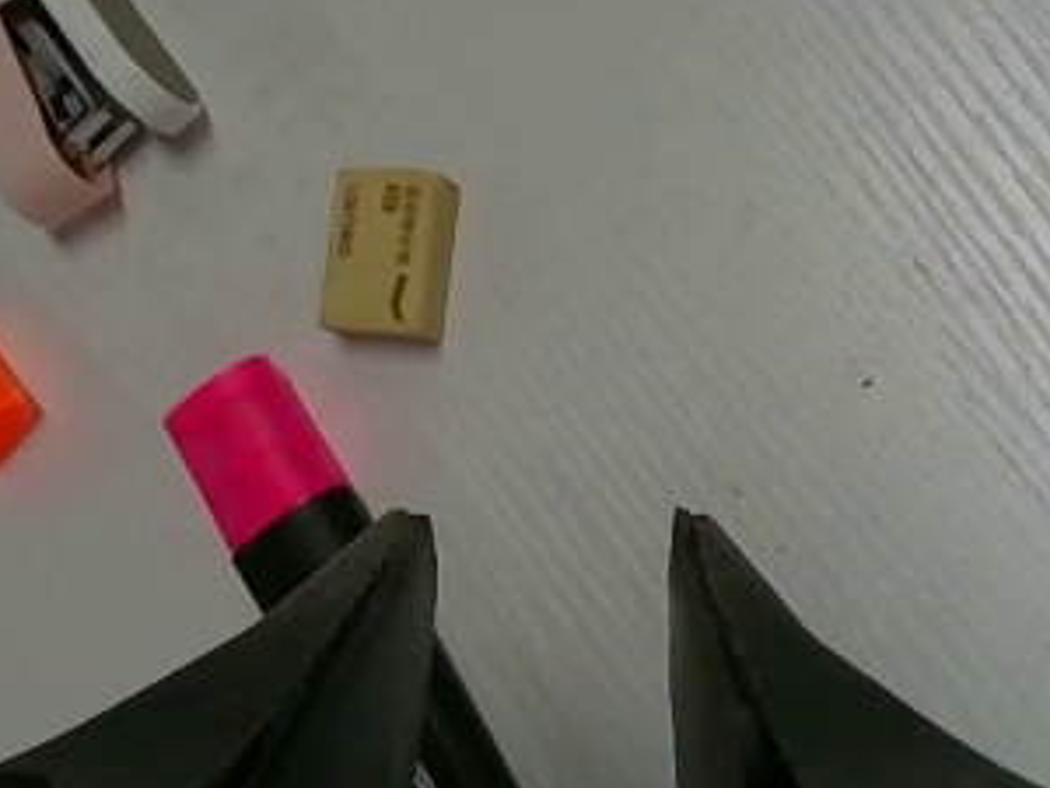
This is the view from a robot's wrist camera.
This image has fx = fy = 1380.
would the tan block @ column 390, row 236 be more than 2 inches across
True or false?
False.
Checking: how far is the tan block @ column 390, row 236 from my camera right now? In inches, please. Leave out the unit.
10.5
